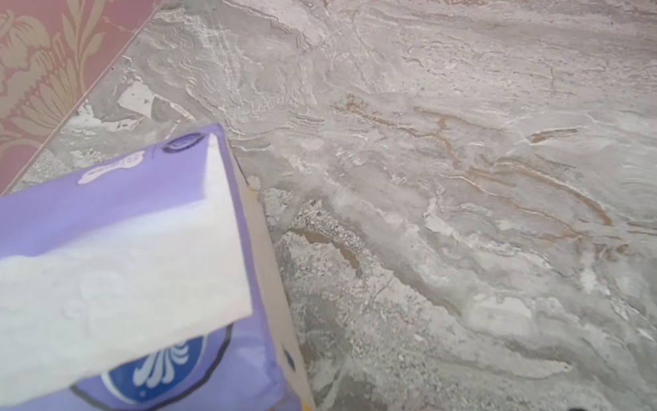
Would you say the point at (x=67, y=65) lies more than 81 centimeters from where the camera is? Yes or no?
No.
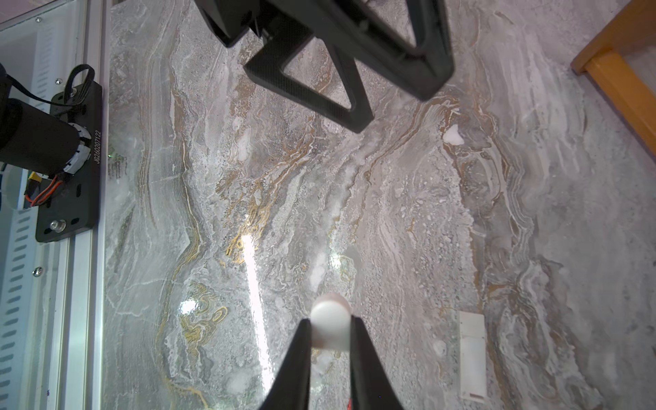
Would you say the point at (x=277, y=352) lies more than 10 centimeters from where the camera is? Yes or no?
Yes.
